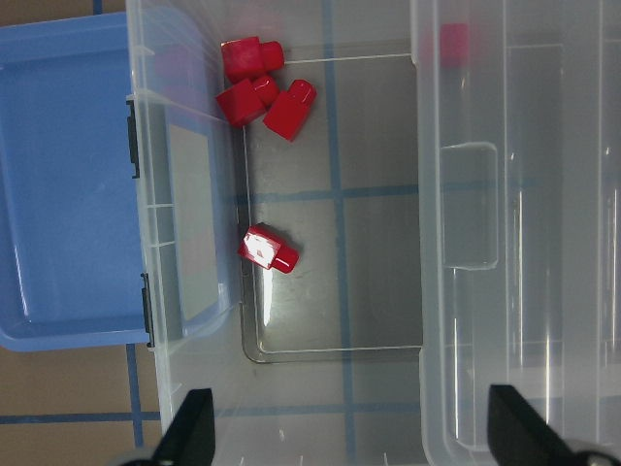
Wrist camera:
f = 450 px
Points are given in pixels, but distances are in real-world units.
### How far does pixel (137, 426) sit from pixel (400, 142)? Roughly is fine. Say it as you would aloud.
Four hundred twenty-four millimetres.

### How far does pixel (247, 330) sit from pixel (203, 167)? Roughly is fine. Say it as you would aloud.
One hundred ninety-one millimetres.

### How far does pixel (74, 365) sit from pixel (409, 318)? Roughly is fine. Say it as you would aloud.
Three hundred seventy-four millimetres.

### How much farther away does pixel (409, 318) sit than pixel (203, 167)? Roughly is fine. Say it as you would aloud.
Eighty-eight millimetres.

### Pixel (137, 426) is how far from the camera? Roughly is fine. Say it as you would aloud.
Five hundred five millimetres.

